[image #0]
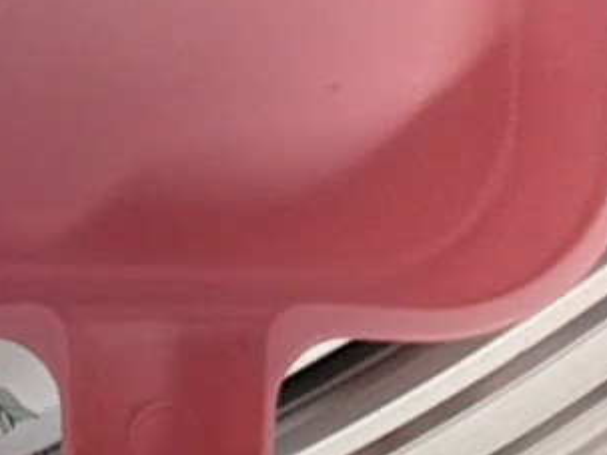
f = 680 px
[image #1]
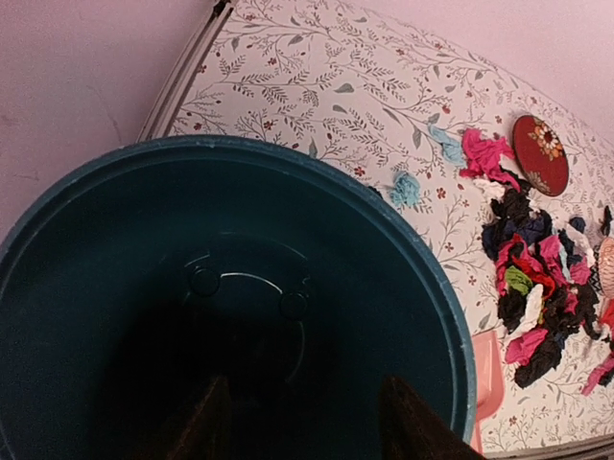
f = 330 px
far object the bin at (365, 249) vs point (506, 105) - point (506, 105)
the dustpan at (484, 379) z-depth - 40 cm
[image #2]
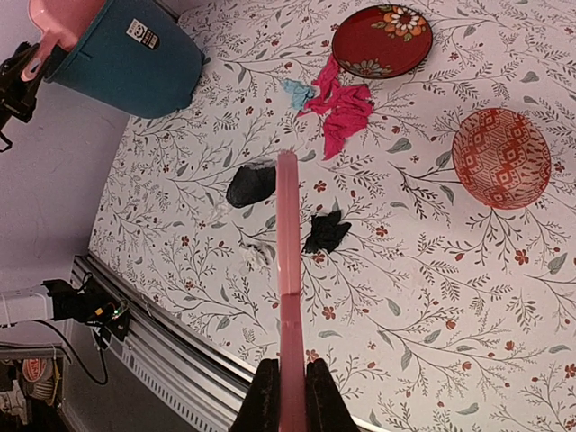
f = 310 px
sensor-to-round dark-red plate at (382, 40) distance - 41 cm
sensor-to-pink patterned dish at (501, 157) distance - 31 cm
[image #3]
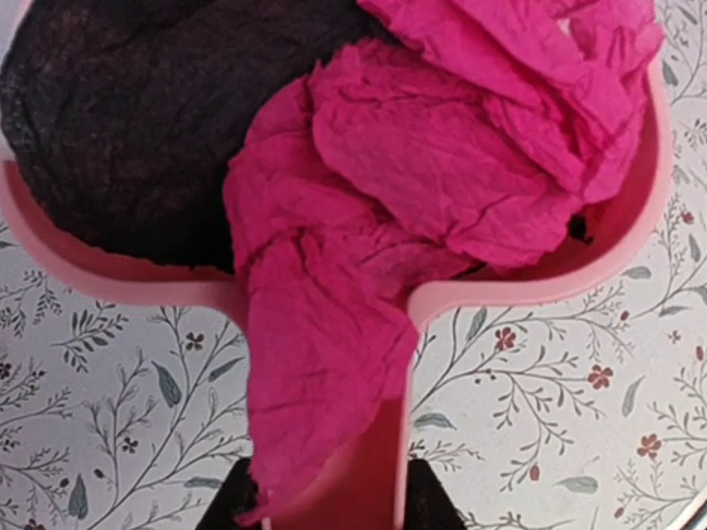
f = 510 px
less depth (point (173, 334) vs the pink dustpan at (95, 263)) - the pink dustpan at (95, 263)
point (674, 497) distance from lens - 28 cm
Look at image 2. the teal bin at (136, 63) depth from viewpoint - 43 cm
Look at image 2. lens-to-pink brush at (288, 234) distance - 14 cm
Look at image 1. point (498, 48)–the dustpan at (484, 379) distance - 58 cm
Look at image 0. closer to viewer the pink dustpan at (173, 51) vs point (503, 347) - the pink dustpan at (173, 51)
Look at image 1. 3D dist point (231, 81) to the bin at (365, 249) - 37 cm
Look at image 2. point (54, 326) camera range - 64 cm
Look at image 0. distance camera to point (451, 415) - 18 cm
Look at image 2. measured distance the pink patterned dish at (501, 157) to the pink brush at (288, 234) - 32 cm
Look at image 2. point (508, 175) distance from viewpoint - 30 cm
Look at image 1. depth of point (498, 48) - 49 cm
